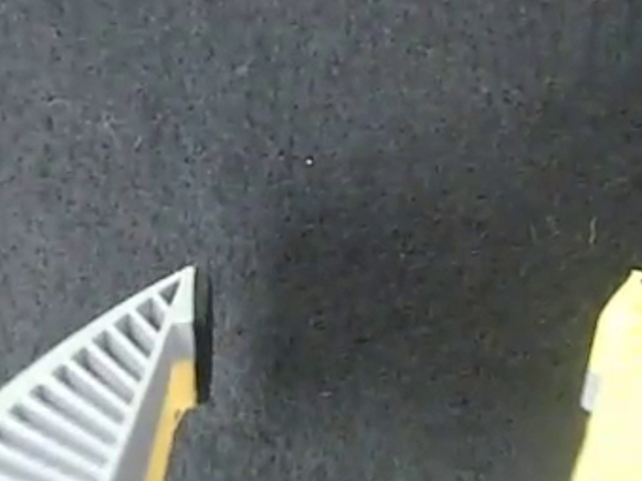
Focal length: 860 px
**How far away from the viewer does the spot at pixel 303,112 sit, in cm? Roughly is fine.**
It's 14 cm away.

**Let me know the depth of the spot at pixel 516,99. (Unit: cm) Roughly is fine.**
About 14 cm.

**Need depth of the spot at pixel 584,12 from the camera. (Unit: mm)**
The camera is 137 mm from the spot at pixel 584,12.

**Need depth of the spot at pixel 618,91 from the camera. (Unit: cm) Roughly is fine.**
Roughly 14 cm from the viewpoint.

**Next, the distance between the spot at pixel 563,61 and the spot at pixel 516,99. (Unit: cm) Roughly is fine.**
About 1 cm apart.

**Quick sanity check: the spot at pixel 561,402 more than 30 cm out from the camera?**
nope

